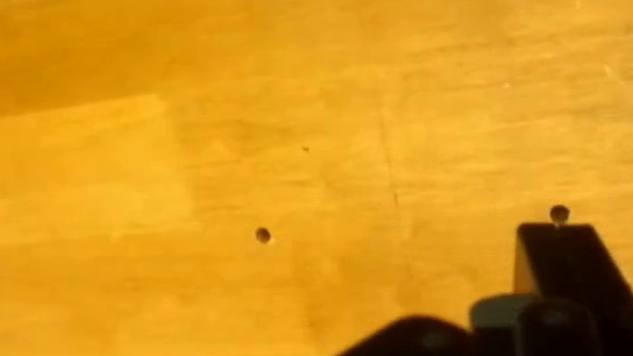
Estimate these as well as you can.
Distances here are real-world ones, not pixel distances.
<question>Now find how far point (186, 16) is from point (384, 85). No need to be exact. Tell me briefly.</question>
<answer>The distance from point (384, 85) to point (186, 16) is 110 mm.</answer>
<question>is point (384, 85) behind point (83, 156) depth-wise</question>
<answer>nope</answer>
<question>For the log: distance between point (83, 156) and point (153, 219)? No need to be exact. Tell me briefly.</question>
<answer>The 3D distance between point (83, 156) and point (153, 219) comes to 53 mm.</answer>
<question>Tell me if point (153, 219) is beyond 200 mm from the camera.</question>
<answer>yep</answer>
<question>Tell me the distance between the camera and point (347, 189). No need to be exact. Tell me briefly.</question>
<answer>The depth at point (347, 189) is 429 mm.</answer>
